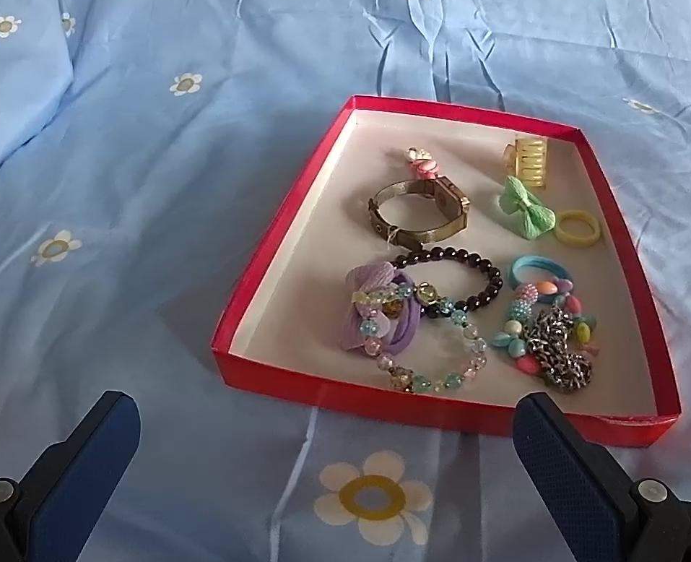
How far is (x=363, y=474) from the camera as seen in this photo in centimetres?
17.3

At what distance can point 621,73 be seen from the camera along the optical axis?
0.46 meters

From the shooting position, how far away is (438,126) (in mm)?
375

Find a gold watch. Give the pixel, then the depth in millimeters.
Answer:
(419, 217), 289 millimeters

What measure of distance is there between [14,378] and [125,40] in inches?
21.62

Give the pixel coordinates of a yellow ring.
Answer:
(577,228)

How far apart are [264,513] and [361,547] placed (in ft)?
0.13

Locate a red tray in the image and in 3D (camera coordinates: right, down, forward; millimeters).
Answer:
(263,261), at (-43, -10, 231)

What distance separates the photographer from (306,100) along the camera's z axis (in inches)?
19.17

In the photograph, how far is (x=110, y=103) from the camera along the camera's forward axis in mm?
526

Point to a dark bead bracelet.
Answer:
(456,273)

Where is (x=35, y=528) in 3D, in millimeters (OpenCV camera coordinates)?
(-50, 41, 51)

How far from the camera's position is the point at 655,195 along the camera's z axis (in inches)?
12.28

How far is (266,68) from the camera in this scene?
1.705 feet

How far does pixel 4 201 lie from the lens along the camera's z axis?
0.38 meters

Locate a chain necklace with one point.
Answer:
[552,353]

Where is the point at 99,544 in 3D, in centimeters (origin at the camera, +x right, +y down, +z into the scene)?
(-11.2, 12.3, 15.6)

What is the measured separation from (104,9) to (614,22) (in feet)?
2.52

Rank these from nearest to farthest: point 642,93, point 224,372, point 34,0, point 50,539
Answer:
point 50,539
point 224,372
point 642,93
point 34,0

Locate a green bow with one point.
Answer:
(525, 217)

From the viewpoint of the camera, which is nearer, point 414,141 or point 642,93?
point 414,141

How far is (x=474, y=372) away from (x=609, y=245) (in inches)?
5.67

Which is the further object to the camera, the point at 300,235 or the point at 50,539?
the point at 300,235
